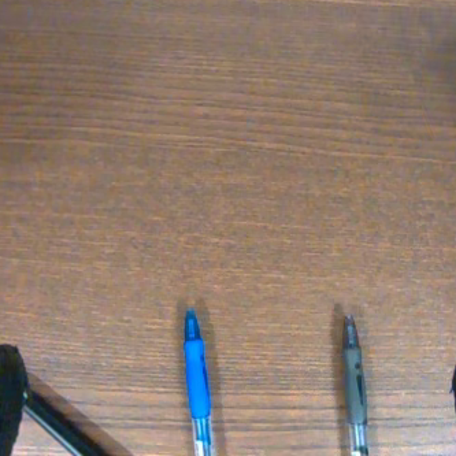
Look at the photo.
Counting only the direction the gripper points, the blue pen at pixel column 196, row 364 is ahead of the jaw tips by 4.4 in.
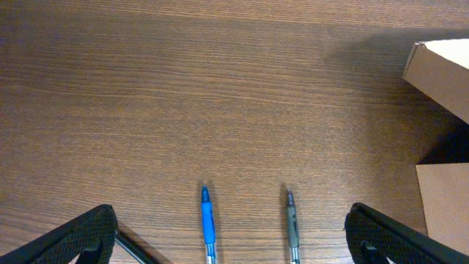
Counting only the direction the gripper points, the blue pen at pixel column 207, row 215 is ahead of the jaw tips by 4.4 in.
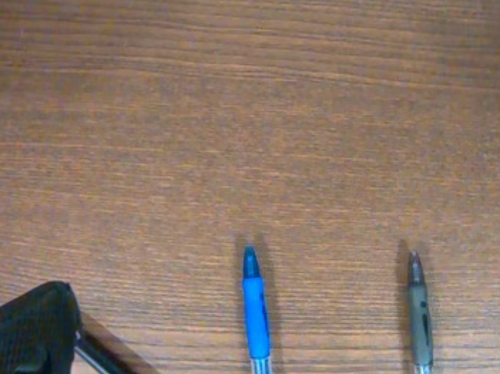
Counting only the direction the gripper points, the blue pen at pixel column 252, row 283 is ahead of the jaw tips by 4.6 in.
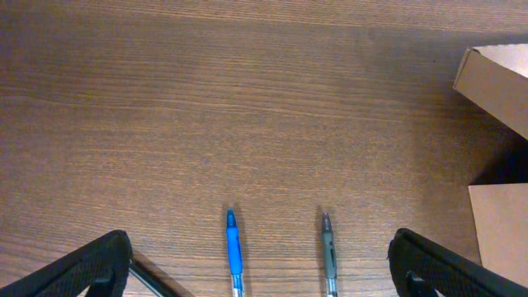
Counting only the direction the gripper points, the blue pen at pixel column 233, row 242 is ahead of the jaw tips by 4.4 in.
